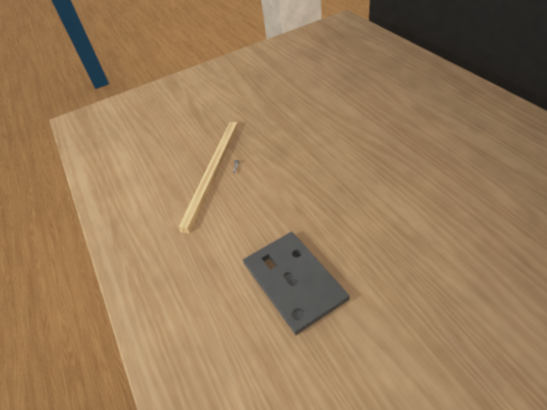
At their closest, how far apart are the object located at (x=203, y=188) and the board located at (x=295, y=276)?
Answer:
About 8 centimetres
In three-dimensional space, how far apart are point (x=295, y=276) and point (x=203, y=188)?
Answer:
About 18 centimetres
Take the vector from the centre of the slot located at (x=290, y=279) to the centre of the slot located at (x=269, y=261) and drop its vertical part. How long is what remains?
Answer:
About 3 centimetres
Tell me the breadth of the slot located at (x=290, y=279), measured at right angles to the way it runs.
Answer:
About 1 centimetre
